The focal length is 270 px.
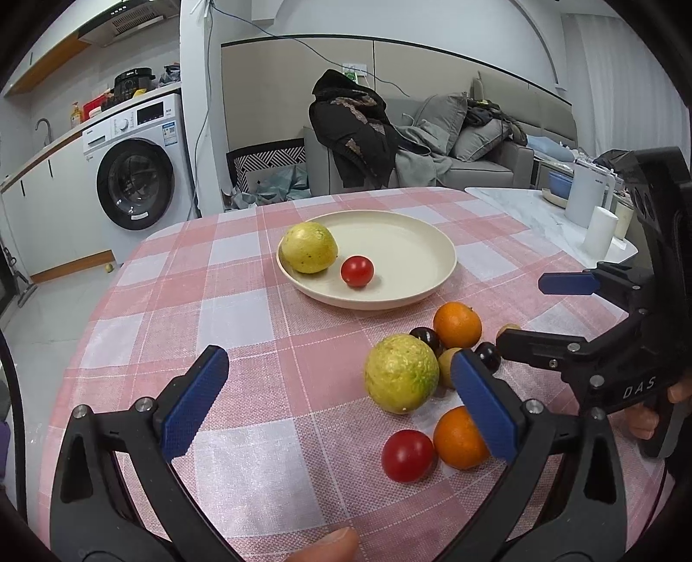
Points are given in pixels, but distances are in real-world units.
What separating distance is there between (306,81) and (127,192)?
1.37m

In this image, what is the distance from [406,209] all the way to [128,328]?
1.474ft

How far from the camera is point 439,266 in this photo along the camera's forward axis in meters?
0.28

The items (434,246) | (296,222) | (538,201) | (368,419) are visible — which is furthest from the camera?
(538,201)

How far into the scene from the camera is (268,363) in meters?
0.19

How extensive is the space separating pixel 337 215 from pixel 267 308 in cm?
17.3

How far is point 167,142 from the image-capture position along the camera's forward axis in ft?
3.15

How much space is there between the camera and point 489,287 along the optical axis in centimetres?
25.8

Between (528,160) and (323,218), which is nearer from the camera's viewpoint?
(323,218)

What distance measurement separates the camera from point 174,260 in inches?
12.90

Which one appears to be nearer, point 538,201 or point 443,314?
point 443,314

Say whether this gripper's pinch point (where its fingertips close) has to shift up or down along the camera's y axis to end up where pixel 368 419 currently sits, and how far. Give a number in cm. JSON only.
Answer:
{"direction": "down", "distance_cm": 6.1}

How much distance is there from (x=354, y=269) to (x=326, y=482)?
0.599 ft

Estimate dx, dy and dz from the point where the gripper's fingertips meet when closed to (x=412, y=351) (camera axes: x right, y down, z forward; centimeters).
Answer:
(4.2, 1.0, 1.1)

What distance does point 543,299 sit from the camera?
0.23 meters

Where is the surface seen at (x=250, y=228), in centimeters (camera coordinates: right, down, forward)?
(-14.0, -6.8, 40.1)

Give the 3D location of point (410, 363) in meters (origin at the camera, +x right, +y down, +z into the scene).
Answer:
(0.039, 0.050, 0.137)

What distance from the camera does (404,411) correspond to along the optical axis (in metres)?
0.13

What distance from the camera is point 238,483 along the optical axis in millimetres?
111

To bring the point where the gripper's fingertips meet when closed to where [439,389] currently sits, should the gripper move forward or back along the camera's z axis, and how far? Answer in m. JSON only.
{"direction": "forward", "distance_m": 0.036}

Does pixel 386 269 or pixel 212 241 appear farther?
pixel 212 241

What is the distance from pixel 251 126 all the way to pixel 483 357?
191.3 cm

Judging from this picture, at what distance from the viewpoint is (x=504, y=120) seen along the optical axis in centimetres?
128.7

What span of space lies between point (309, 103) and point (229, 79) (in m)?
0.60

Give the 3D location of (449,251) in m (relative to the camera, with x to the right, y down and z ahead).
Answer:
(0.123, -0.023, 0.280)

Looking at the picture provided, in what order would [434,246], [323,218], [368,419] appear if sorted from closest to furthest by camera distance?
[368,419] < [434,246] < [323,218]

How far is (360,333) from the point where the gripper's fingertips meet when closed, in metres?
0.09
